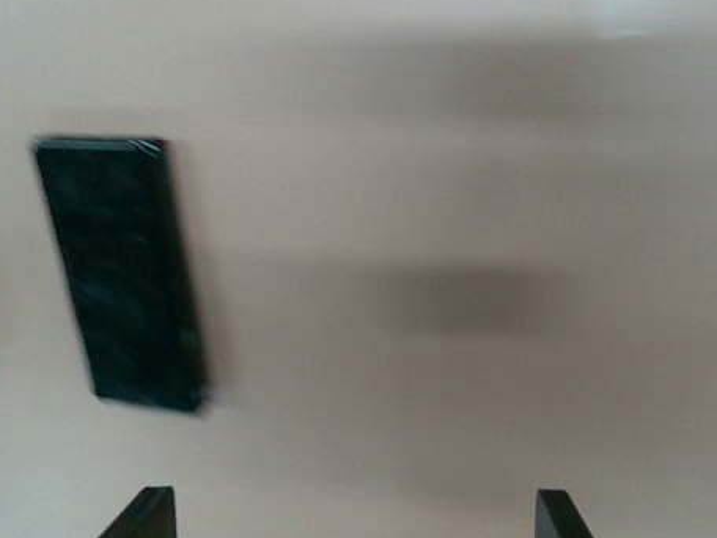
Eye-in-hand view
### Between the long slim black phone at 123,271 and the spot at pixel 271,44, what's the distance?
A. 3.2 centimeters
B. 1.4 centimeters
C. 15.0 centimeters
D. 6.9 centimeters
C.

### What's the front-to-back distance from the spot at pixel 271,44 to the spot at pixel 25,156, relative to the camera?
A. 9.5 centimeters
B. 6.2 centimeters
C. 14.8 centimeters
D. 4.0 centimeters
B.

### Let me know the depth of the long slim black phone at 123,271.
A. 50.0 centimeters
B. 15.6 centimeters
C. 33.9 centimeters
D. 23.0 centimeters
C.

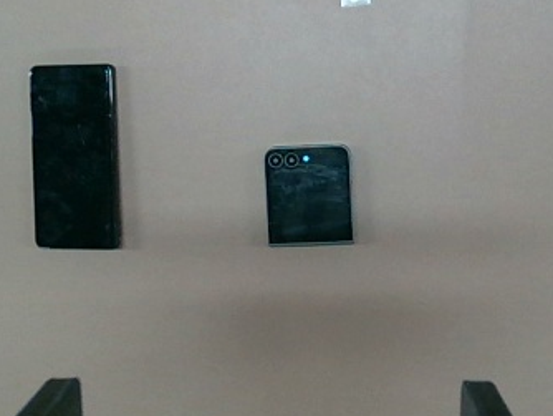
### Between the spot at pixel 24,85 and the slab at 76,156, what's the distance?
A. 7.8 centimeters
B. 4.5 centimeters
A.

### Let me know the depth of the spot at pixel 179,266.
A. 38.8 centimeters
B. 57.3 centimeters
B.

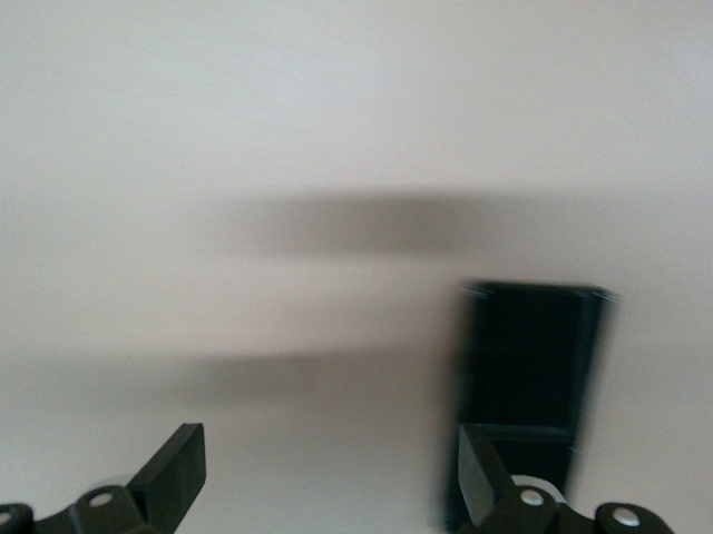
### Between the spot at pixel 410,86 and the spot at pixel 177,33, what's the distance?
A. 4.3 centimeters
B. 11.1 centimeters
C. 2.6 centimeters
D. 6.9 centimeters
B.

### Let me know the depth of the spot at pixel 519,96.
A. 32.7 centimeters
B. 12.9 centimeters
C. 20.5 centimeters
C.

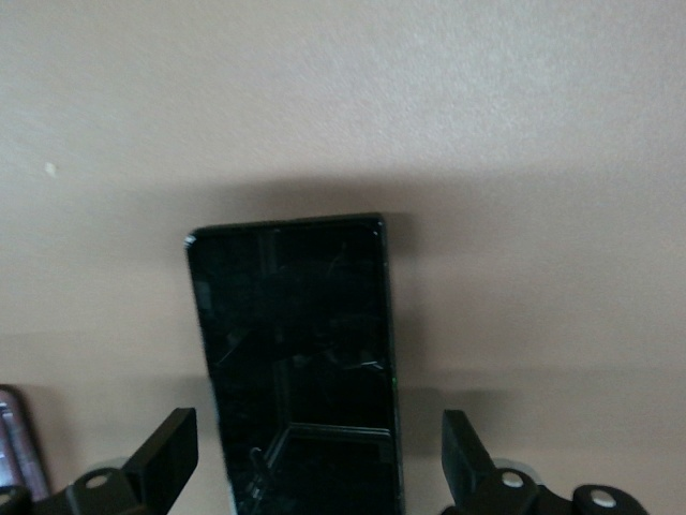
### Between the spot at pixel 194,323 and the slab at 295,365, what's the distance?
A. 2.5 centimeters
B. 5.2 centimeters
B.

### Let me know the depth of the slab at 295,365.
A. 48.6 centimeters
B. 13.7 centimeters
C. 20.9 centimeters
D. 31.9 centimeters
B.

